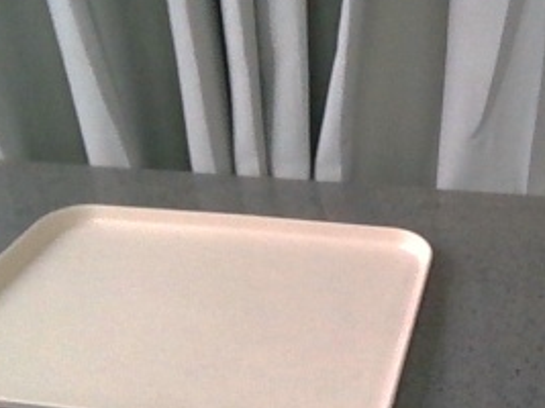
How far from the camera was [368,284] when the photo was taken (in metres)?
0.565

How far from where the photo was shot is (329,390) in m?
0.468

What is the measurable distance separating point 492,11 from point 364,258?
200 mm

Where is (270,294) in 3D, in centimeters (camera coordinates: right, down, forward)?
(0.0, 6.3, 56.4)

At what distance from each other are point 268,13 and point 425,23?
12.3cm

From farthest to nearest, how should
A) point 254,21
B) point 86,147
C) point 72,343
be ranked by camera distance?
point 86,147 > point 254,21 > point 72,343

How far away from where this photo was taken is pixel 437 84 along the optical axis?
66.4 cm

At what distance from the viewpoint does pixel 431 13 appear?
63.9cm

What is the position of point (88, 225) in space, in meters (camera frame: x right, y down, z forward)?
(-0.144, 0.019, 0.679)

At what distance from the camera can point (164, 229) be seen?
0.662m

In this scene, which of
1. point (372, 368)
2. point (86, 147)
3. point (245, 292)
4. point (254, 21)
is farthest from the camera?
point (86, 147)

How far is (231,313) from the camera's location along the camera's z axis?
548 mm

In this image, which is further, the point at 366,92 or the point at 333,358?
the point at 366,92

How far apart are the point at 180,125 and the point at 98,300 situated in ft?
0.766

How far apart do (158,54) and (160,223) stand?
16.2cm

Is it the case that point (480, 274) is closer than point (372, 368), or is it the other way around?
point (372, 368)

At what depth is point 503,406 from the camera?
0.440 meters

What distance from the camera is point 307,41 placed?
26.20 inches

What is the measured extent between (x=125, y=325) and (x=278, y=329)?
10.1cm

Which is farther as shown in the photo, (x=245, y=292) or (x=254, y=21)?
(x=254, y=21)

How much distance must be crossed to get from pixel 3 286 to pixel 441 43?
0.376 meters

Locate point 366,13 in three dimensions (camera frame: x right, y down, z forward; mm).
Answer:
(74, -147, 640)

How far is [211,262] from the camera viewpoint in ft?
2.005
